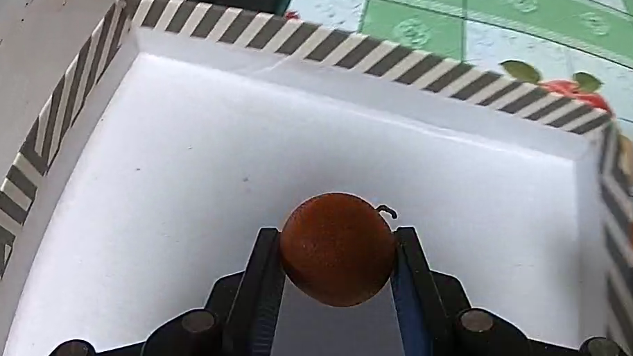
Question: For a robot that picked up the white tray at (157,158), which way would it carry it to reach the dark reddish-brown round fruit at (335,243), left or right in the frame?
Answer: right

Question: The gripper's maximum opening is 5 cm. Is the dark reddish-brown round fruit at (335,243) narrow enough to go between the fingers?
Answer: Yes.

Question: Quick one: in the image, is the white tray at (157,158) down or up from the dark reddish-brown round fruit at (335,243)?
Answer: up

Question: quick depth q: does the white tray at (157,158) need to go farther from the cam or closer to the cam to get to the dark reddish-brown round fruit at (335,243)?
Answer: closer

